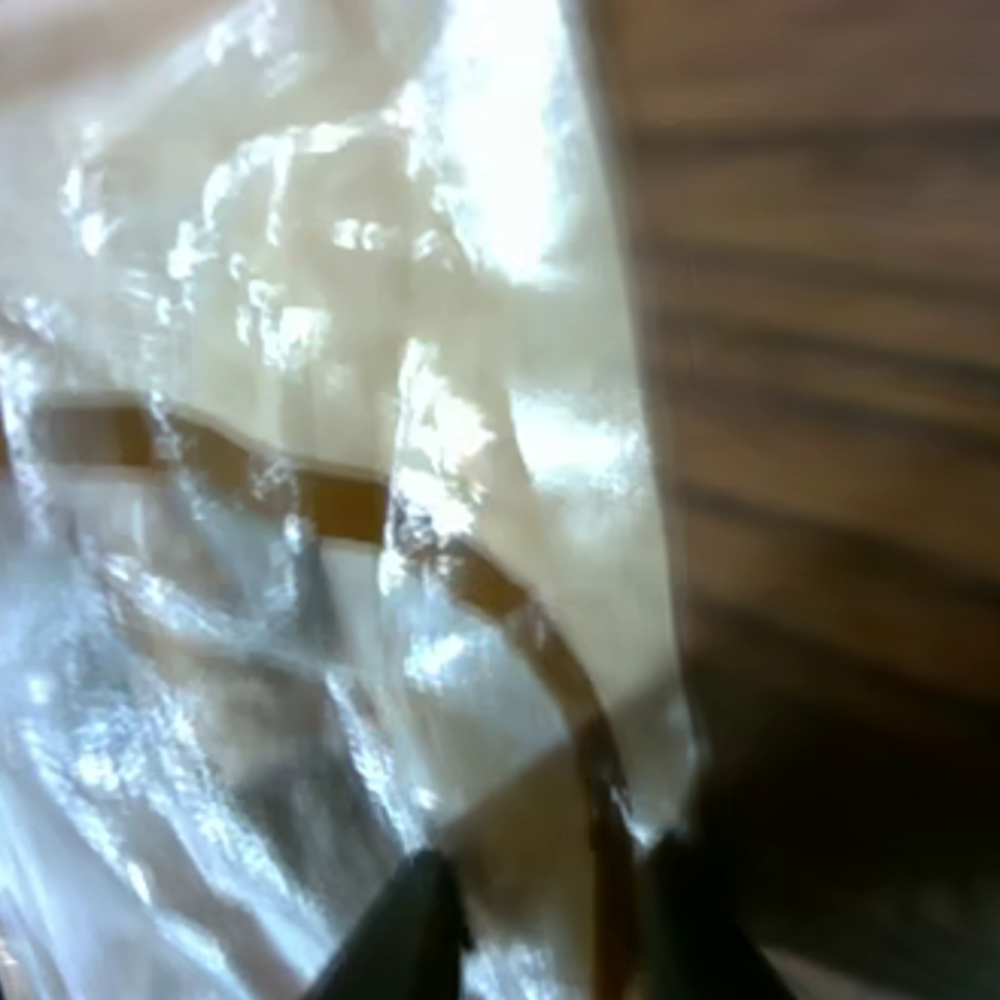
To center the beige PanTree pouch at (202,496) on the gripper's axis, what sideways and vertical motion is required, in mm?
Left: 41 mm, up: 32 mm
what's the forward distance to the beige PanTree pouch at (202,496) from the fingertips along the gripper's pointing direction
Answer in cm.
About 2.6 cm
